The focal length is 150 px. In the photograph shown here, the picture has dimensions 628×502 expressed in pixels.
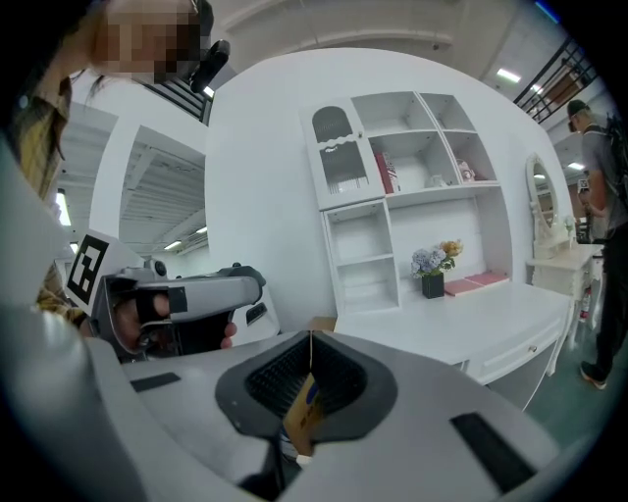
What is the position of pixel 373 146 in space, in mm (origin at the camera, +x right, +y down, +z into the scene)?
(314, -561, 643)

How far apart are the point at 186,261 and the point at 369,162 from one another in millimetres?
6151

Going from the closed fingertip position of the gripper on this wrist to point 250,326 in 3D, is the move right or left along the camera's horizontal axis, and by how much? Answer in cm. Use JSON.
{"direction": "left", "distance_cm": 27.3}

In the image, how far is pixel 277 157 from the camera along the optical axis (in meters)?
0.97

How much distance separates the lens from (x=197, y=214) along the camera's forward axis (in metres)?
2.82

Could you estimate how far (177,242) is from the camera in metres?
3.61

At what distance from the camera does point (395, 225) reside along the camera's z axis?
79.6 cm

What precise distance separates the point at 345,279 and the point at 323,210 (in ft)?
1.48

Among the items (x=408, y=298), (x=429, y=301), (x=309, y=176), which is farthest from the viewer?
(x=309, y=176)

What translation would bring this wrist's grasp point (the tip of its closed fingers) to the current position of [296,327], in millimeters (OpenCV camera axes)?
(-110, 475, 883)

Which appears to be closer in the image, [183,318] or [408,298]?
[183,318]

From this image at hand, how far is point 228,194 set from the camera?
1.12 metres

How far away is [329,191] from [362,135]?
0.33 m

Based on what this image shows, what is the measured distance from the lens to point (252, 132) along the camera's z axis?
1.02 m

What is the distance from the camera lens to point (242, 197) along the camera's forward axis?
1.07 meters

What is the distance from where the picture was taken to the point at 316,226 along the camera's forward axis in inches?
36.05

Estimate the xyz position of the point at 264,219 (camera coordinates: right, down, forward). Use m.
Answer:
(-0.351, -0.252, 1.023)

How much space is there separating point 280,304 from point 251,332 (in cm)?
43.0

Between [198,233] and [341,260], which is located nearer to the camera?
[341,260]

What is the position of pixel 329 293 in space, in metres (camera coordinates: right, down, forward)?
(0.100, 0.249, 0.909)

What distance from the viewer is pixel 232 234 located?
3.670 feet

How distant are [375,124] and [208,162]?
155.4 cm

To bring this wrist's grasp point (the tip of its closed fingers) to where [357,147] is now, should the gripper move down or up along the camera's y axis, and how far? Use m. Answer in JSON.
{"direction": "up", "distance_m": 0.547}

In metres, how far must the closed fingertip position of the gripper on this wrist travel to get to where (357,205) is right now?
0.61

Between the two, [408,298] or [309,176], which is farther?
[309,176]

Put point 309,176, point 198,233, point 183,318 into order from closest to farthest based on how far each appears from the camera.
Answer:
point 183,318 < point 309,176 < point 198,233

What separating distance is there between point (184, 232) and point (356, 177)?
462.6 centimetres
